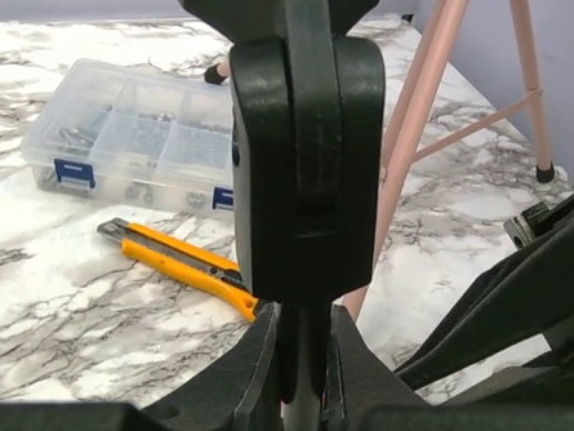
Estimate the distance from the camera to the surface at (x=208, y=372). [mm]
94 millimetres
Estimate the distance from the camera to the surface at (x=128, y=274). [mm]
383 millimetres
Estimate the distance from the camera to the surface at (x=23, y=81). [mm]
518 millimetres
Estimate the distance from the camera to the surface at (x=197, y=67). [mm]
591 millimetres
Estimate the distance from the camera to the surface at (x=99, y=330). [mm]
347 millimetres
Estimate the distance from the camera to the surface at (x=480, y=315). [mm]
149 millimetres
